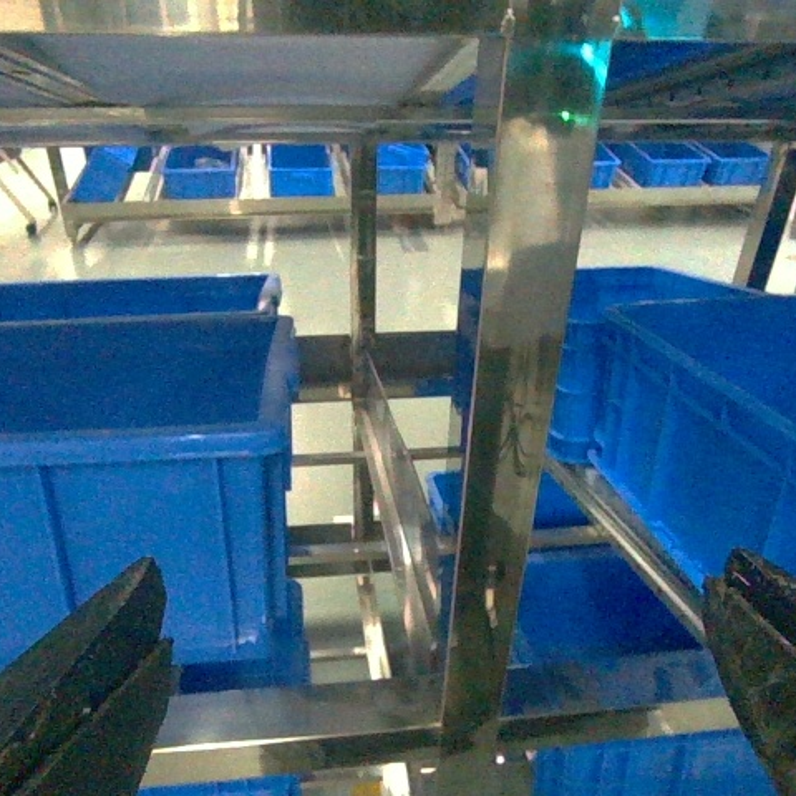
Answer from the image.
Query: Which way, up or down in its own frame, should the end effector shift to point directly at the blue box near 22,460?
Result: Down
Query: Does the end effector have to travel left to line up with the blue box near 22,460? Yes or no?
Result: Yes
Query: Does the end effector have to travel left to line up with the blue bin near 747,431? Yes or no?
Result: No
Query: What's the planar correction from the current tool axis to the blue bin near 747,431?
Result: Right 23.3 cm, down 16.5 cm
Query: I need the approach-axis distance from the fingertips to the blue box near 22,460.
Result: 22.9 cm
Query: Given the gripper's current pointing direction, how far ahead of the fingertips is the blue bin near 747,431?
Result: 29.9 cm
